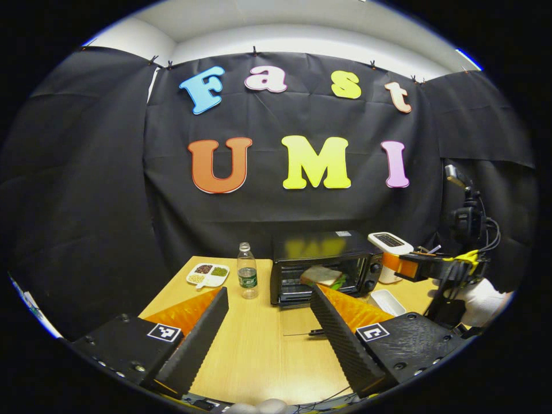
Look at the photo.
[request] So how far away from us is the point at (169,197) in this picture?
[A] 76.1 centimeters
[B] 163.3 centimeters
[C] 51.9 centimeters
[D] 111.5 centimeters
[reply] [A]
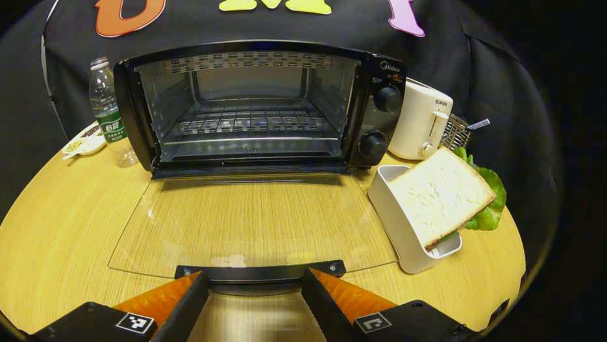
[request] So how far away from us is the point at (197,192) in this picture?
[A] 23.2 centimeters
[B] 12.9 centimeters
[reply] [A]
